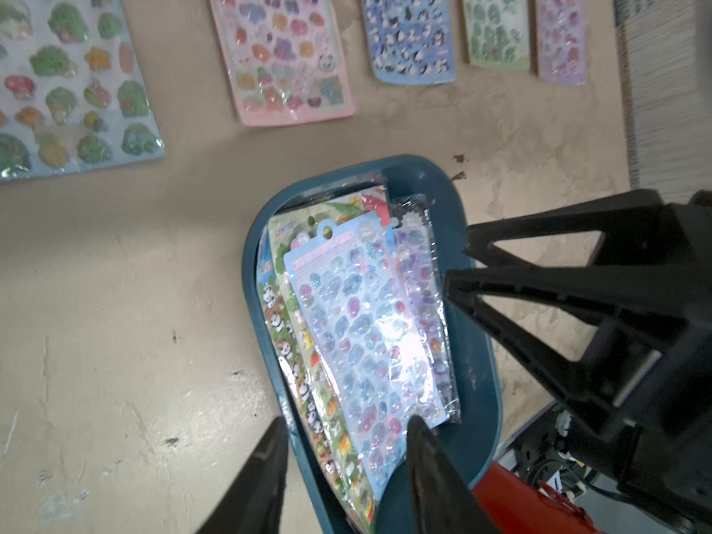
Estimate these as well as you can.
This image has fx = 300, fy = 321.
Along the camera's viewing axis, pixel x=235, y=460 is 220 millimetres out.
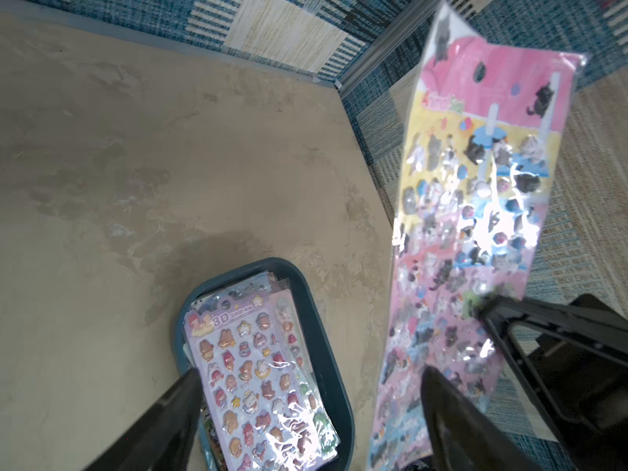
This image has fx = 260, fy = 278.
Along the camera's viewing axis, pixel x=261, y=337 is 308 millimetres out.
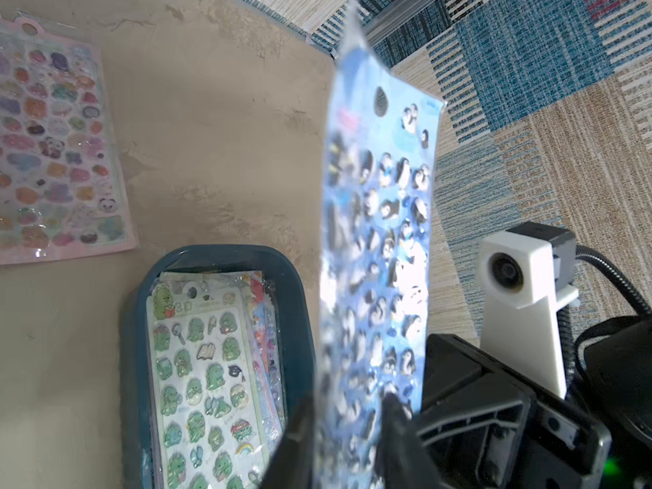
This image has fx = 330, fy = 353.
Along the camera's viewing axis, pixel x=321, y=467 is 82 millimetres out.
